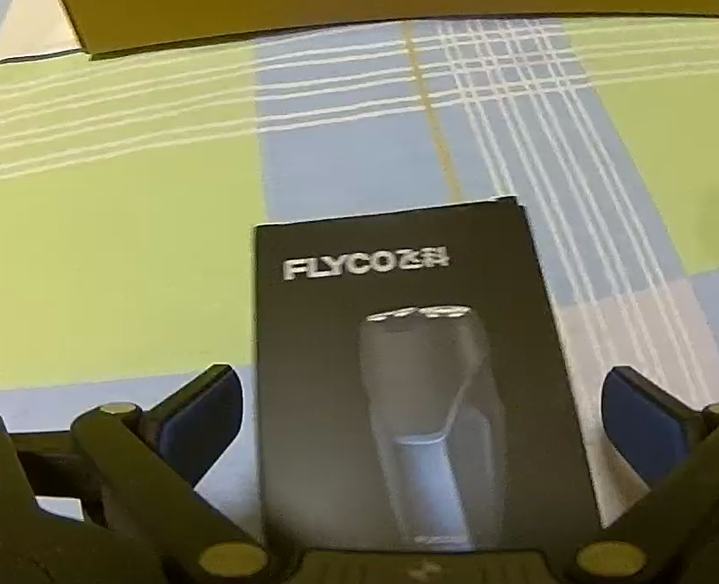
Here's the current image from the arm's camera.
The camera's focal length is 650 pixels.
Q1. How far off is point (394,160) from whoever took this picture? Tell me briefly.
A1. The photo places point (394,160) at a depth of 0.240 m.

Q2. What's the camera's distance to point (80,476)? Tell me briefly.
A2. The distance from the camera to point (80,476) is 0.093 m.

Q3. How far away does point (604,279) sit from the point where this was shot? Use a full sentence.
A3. As far as I can tell, point (604,279) is 0.213 m from the camera.

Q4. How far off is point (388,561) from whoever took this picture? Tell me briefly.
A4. Along the camera's viewing axis, point (388,561) is 0.064 m out.

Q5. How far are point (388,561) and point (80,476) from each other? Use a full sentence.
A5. The actual distance between point (388,561) and point (80,476) is close to 0.055 m.

